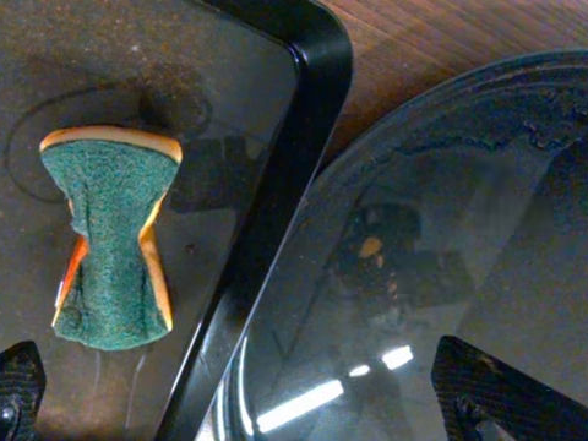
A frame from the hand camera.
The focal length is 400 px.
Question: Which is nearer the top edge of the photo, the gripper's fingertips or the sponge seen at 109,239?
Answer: The sponge seen at 109,239.

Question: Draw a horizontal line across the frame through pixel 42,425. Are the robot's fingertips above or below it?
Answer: Above.

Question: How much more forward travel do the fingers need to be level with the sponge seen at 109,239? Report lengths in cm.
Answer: 7.1 cm.

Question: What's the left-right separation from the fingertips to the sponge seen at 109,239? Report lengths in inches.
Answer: Left: 2.1 in.

